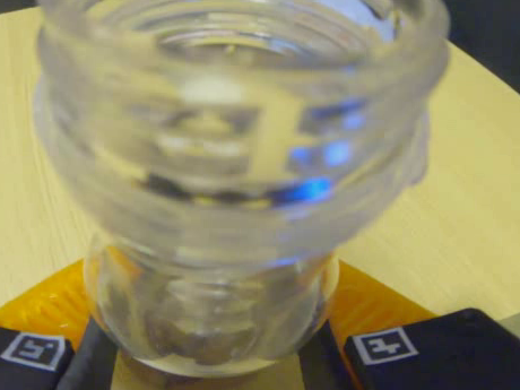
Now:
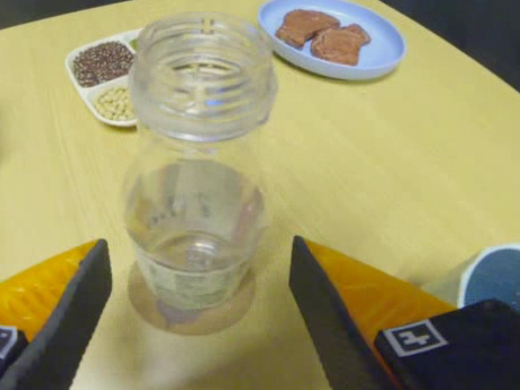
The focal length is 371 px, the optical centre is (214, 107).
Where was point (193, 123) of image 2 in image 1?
moved
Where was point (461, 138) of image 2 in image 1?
[487, 160]
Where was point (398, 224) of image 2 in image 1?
[426, 260]
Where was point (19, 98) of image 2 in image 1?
out of view
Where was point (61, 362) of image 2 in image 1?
on the gripper
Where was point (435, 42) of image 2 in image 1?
[453, 52]
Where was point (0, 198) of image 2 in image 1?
out of view
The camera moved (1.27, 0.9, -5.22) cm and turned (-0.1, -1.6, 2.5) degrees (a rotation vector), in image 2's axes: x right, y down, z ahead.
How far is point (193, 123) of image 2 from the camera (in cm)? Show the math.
Same point in image 1: it moved, so can't triangulate
Estimated depth: about 9.6 cm
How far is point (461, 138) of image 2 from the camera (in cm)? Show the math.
Same point in image 1: (487, 160)
Lens distortion: too large to triangulate
Estimated depth: about 33.1 cm
